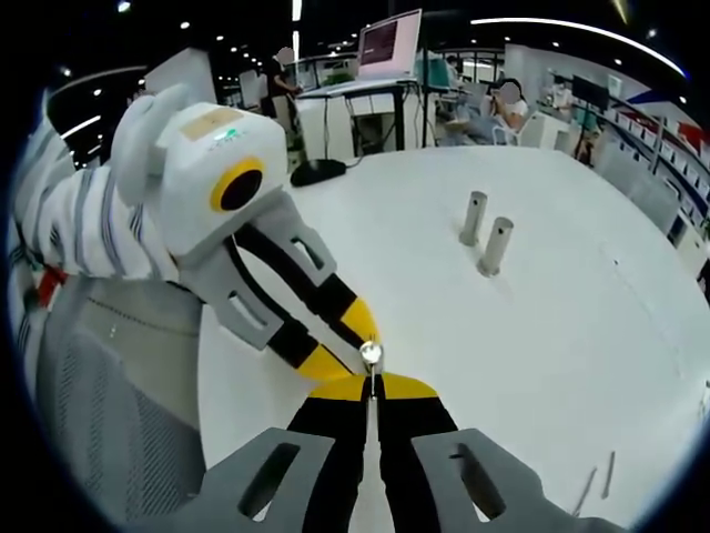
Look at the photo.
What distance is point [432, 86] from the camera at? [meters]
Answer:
1.289 meters
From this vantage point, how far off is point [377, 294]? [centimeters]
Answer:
22.4 centimeters
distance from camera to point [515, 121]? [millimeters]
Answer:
1501 millimeters
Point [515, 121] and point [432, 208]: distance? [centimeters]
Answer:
213.7 centimeters
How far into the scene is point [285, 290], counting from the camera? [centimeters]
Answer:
23.5 centimeters
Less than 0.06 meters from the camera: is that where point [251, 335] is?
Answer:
no
